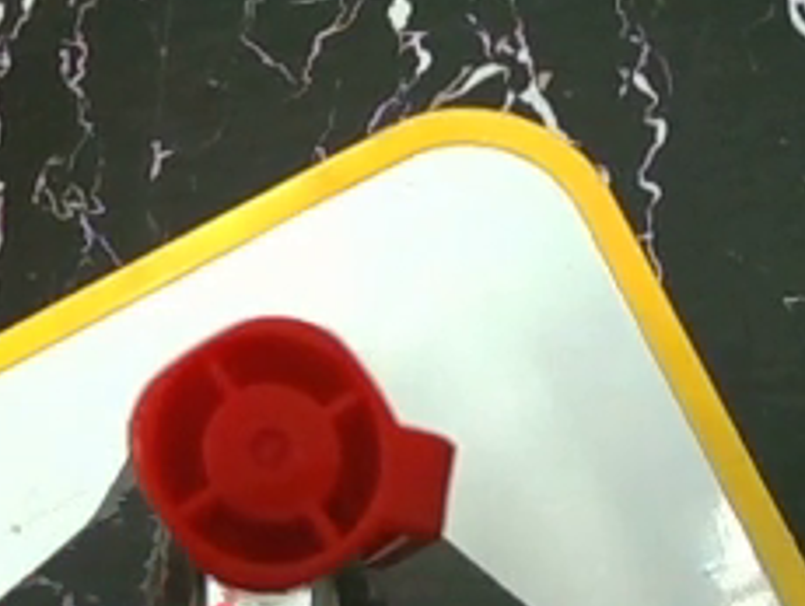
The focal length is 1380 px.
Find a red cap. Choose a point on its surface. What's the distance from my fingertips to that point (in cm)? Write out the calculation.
Where the fingertips would meet: at (270, 460), depth ≈ 14.9 cm
Red cap: at (278, 467), depth ≈ 9.0 cm
Ahead = object depth - fingertip depth = 9.0 - 14.9 = -5.9 cm
Right of the fingertips ≈ 0.1 cm
Down from the fingertips ≈ -0.7 cm
Distance = sqrt(ahead^2 + right^2 + down^2) = sqrt((-5.9)^2 + 0.1^2 + (-0.7)^2) = 5.9 cm
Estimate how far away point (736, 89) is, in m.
0.424
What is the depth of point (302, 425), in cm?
9.0
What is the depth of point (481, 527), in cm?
21.4
